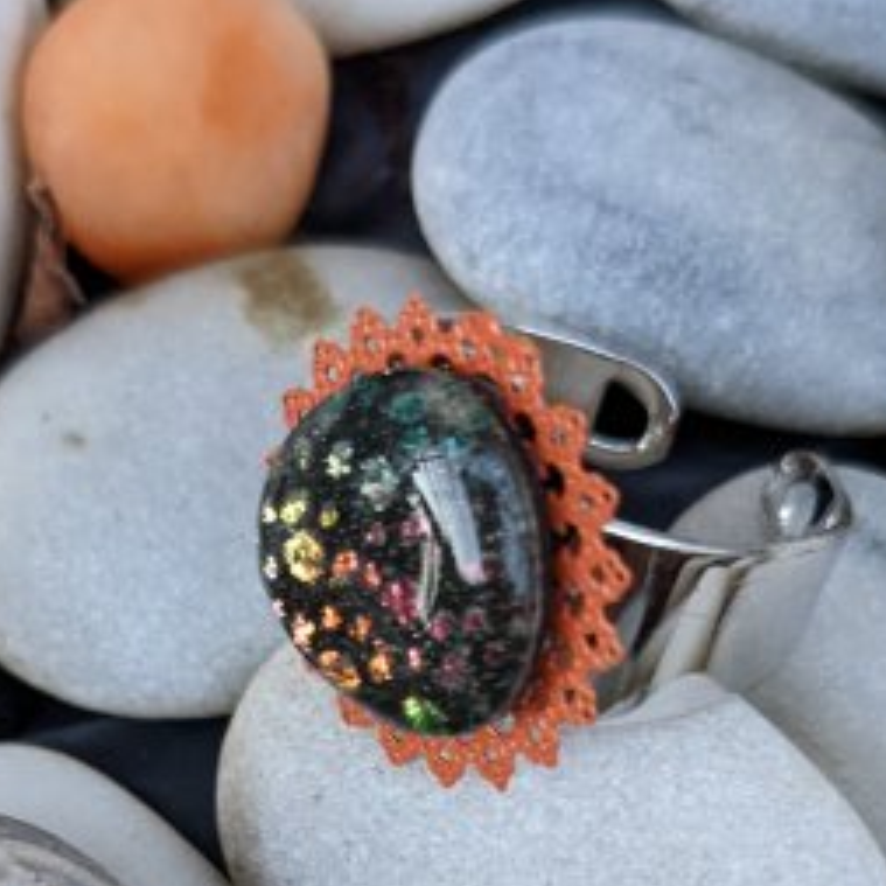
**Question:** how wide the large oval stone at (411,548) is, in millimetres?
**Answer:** 15

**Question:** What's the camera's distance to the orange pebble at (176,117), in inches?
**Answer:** 7.5

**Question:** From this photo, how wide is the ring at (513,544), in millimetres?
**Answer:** 25

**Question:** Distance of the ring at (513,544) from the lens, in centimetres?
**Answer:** 17.1

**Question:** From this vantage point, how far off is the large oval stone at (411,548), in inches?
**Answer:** 6.7

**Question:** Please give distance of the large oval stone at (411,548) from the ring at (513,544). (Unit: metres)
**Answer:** 0.005

